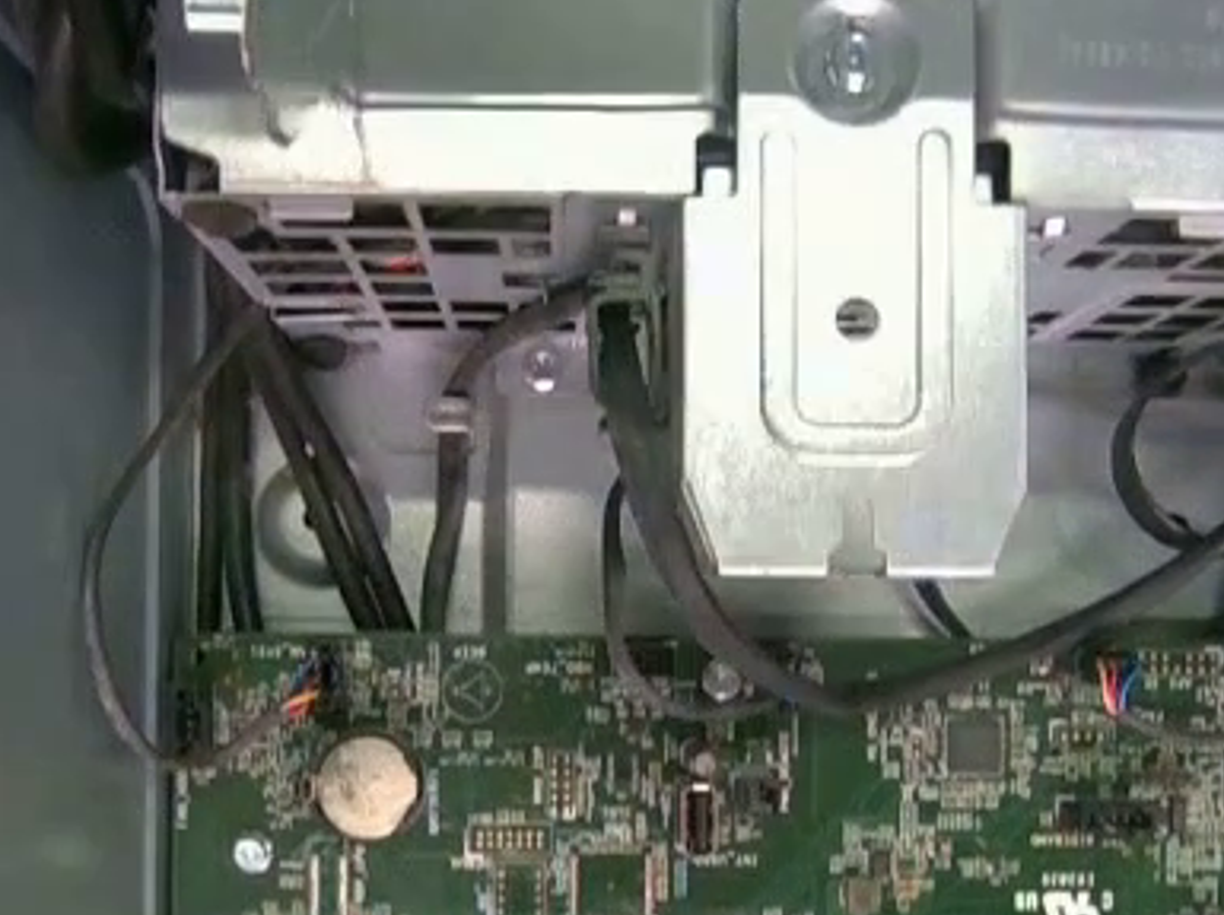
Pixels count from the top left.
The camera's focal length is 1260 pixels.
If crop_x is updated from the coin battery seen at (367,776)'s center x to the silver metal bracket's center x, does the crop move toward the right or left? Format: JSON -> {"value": "right"}
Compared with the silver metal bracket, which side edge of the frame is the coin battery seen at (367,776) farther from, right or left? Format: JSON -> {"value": "right"}
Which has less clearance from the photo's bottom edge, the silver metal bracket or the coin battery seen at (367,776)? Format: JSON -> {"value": "the coin battery"}
